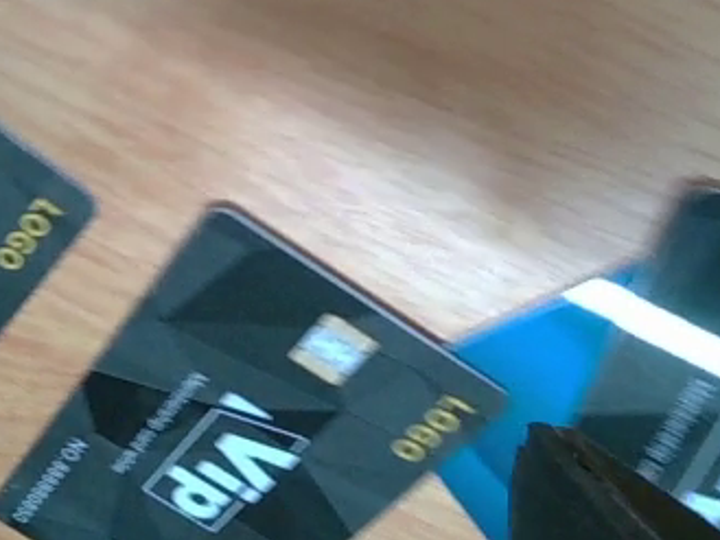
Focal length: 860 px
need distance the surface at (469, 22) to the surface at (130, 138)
4.8 cm
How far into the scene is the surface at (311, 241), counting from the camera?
12.4 cm
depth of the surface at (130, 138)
11.7 cm
